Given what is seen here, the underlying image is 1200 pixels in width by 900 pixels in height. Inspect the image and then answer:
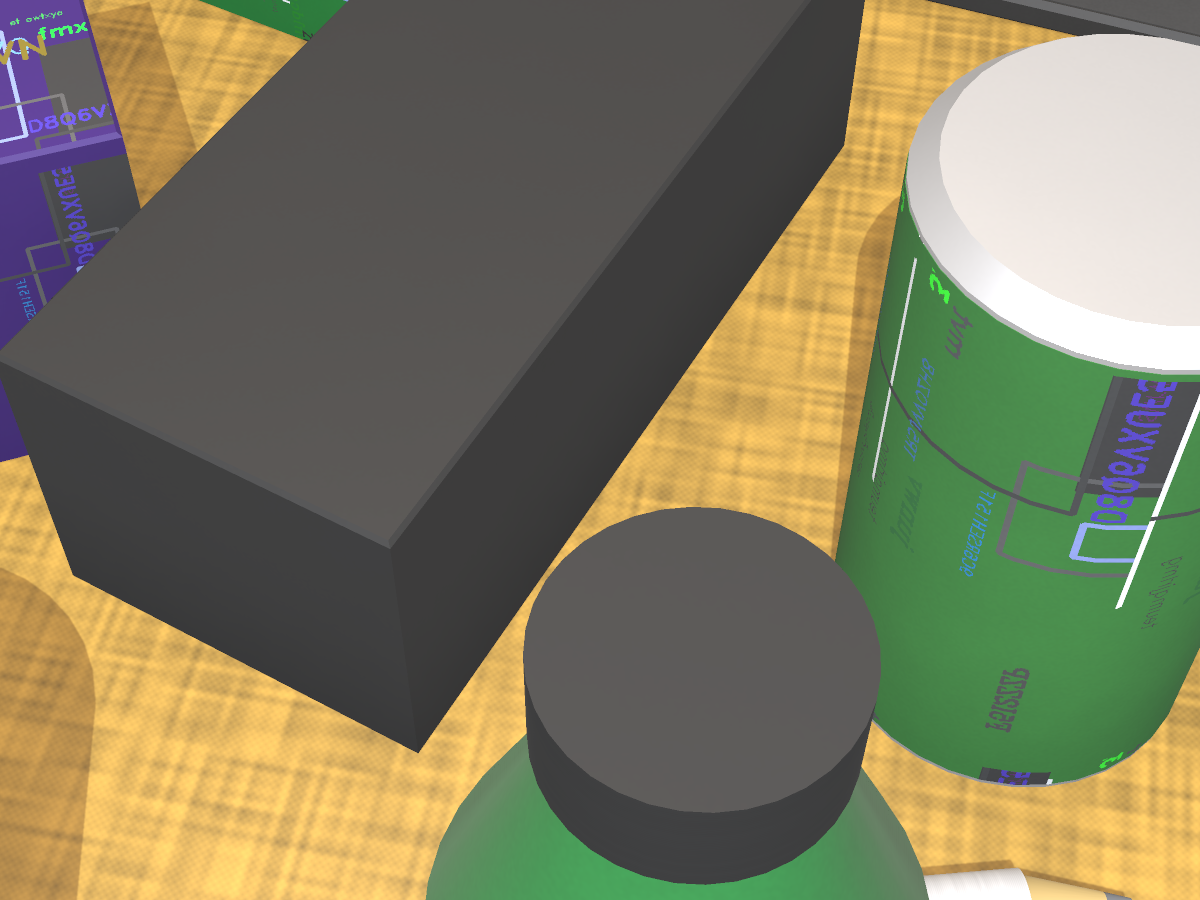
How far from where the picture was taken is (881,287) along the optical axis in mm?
421

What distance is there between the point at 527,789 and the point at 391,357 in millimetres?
151

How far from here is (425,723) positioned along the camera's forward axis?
0.35 metres

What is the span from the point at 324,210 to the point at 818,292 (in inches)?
4.88

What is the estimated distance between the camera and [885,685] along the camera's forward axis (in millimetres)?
339

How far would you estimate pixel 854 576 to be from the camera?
0.33m

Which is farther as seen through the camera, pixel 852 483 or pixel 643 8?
pixel 643 8

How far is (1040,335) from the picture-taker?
25.6 cm

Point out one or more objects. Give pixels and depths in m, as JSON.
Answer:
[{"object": "can", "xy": [1038, 416], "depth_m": 0.267}]

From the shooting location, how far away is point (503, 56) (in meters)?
0.37

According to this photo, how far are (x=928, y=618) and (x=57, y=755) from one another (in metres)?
0.16

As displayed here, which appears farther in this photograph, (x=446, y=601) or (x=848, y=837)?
(x=446, y=601)

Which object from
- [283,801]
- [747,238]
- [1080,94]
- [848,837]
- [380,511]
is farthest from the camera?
[747,238]

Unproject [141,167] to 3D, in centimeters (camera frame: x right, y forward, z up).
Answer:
(-10.5, 44.3, 6.5)

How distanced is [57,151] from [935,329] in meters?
0.16

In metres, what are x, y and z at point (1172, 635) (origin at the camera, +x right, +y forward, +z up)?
(0.092, 0.311, -0.030)

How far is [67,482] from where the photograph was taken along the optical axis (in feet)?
1.12

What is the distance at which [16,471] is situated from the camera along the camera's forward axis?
389 millimetres
